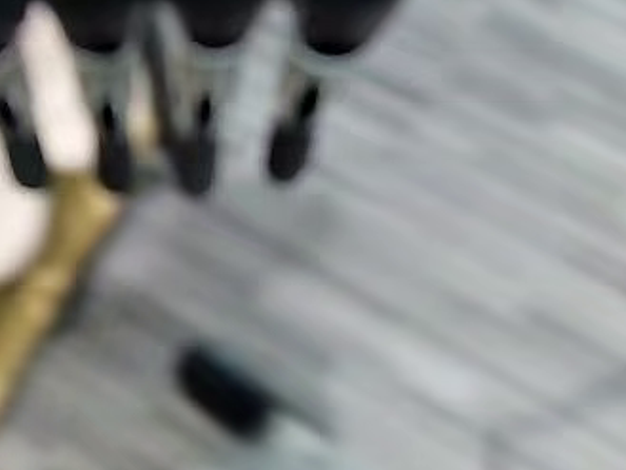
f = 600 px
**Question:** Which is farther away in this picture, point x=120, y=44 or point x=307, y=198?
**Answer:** Point x=307, y=198

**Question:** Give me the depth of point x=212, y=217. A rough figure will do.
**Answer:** 639 mm

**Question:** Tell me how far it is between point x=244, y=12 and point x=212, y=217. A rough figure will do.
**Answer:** 542 mm

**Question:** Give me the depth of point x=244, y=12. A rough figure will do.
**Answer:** 106 mm

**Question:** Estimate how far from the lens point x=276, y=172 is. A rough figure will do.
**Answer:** 163 mm

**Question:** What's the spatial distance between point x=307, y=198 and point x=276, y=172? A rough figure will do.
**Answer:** 488 mm

